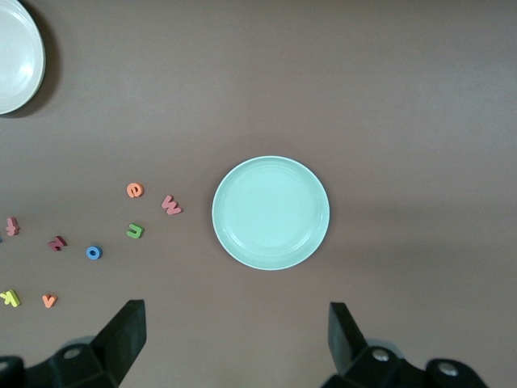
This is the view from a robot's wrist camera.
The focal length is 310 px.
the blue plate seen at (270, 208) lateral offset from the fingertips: 3 cm right.
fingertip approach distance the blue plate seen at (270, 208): 38 cm.
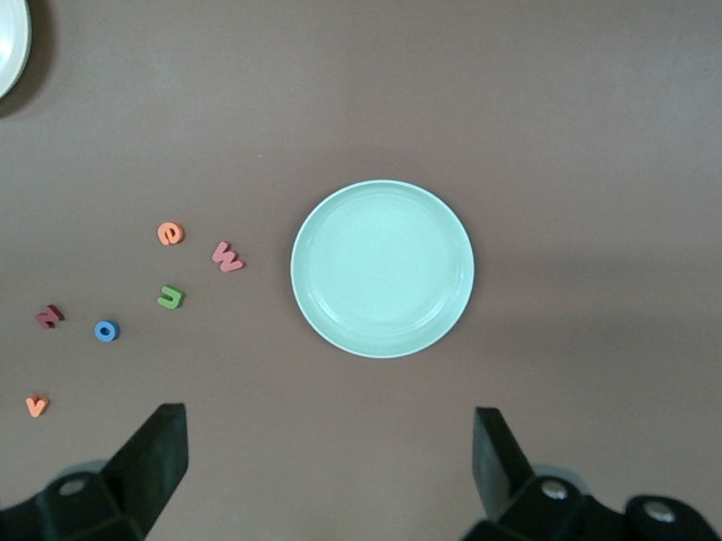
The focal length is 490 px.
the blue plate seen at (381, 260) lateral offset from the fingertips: 3 cm right.
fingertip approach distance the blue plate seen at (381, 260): 39 cm.
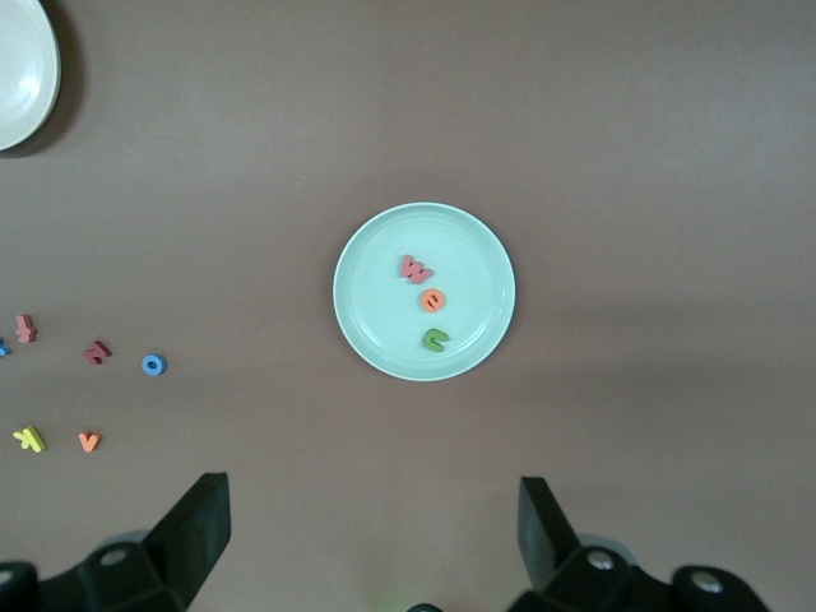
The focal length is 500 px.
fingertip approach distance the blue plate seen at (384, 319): 40 cm.
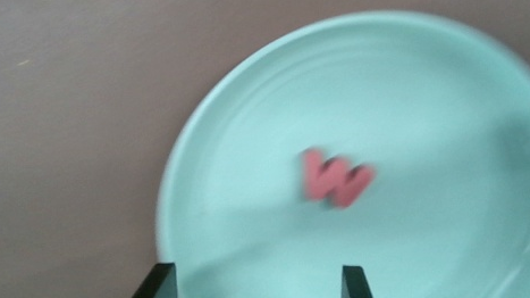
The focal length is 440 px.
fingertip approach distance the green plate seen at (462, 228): 6 cm.
